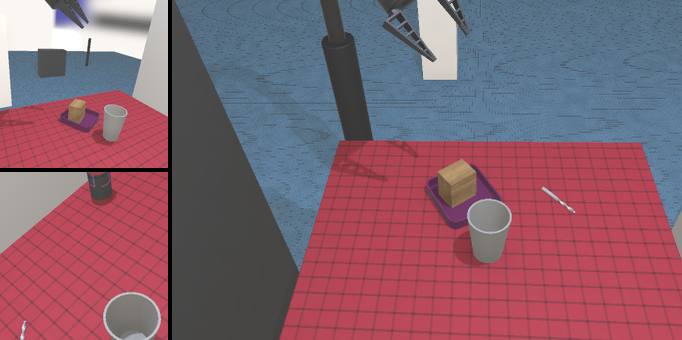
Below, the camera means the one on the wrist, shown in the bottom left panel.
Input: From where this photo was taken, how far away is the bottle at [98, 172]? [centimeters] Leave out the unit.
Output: 56
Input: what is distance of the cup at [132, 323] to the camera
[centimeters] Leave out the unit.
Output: 44
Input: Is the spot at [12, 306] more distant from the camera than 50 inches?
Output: no
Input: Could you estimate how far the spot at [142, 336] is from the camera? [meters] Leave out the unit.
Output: 0.45
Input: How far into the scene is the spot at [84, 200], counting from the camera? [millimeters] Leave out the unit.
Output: 649
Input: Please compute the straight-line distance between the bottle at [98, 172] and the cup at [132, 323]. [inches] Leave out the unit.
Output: 11
